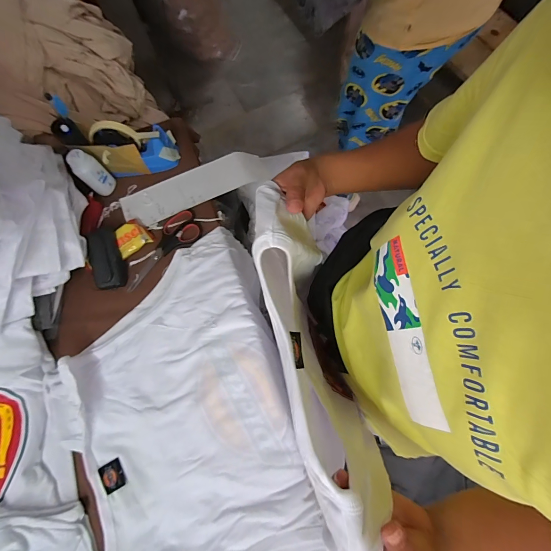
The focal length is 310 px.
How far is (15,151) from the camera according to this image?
478 mm

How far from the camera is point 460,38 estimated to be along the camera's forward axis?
726 millimetres

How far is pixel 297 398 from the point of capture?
30.7 cm

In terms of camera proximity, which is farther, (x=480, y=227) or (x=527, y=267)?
(x=480, y=227)

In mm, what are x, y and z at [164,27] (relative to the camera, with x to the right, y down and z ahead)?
(-557, -1242, 1494)

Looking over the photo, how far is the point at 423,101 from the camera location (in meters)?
1.480

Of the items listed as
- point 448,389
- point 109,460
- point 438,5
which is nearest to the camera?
point 448,389

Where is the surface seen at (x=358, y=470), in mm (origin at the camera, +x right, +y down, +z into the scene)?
(72, 169, 274)

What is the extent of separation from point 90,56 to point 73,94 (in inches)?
3.24

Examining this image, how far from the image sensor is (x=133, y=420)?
498 mm

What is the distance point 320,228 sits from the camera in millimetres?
875

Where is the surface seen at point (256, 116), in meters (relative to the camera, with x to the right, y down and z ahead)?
(-0.100, -0.829, 1.577)

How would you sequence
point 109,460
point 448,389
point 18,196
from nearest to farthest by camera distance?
point 448,389, point 18,196, point 109,460

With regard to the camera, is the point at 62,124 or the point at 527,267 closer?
the point at 527,267

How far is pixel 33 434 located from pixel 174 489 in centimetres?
24.3

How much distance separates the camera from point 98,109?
2.181 ft

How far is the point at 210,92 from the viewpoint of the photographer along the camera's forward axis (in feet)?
5.513

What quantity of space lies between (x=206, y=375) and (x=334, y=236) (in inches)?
21.79

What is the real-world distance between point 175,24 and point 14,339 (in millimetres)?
1702

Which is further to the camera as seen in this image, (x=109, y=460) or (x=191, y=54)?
(x=191, y=54)

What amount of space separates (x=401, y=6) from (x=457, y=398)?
2.726 feet

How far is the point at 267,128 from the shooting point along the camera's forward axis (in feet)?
5.195

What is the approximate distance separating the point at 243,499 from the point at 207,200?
511 millimetres
